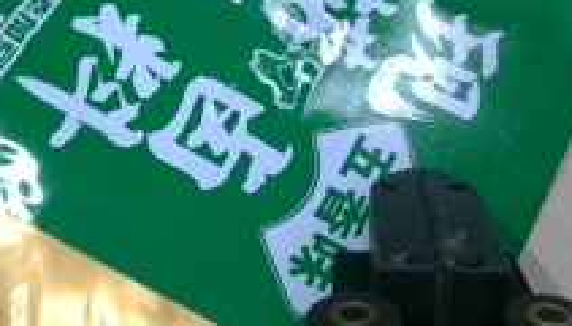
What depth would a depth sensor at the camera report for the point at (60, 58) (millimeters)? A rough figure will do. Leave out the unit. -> 115
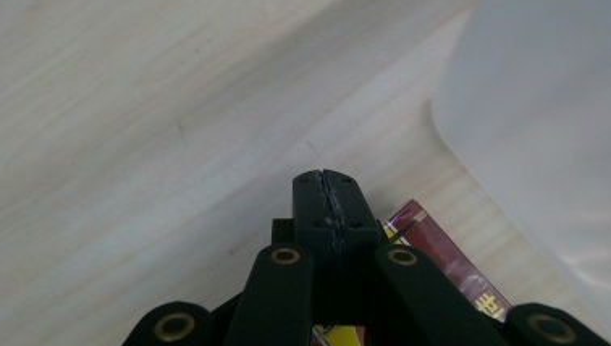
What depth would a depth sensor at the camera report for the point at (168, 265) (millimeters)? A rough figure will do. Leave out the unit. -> 128
